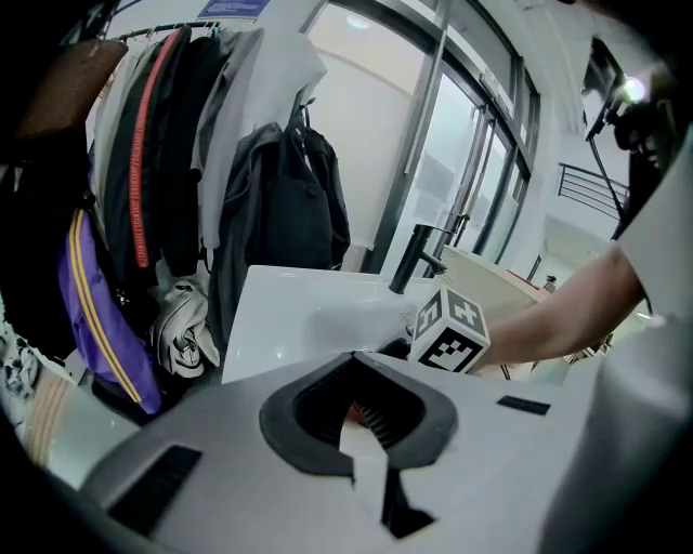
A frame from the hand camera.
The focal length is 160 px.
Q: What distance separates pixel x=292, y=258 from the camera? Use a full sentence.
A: Relative to the camera, pixel x=292, y=258 sits at a depth of 41.7 centimeters.
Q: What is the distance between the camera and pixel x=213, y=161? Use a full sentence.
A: Pixel x=213, y=161 is at a depth of 24.4 centimeters.
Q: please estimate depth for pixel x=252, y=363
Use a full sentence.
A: Pixel x=252, y=363 has a depth from the camera of 15.5 centimeters.
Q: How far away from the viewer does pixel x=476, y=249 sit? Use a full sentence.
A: The camera sees pixel x=476, y=249 at a depth of 186.9 centimeters.
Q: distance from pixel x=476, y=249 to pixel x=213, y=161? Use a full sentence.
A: The distance from pixel x=476, y=249 to pixel x=213, y=161 is 259.0 centimeters.
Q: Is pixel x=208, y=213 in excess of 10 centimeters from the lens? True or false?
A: true
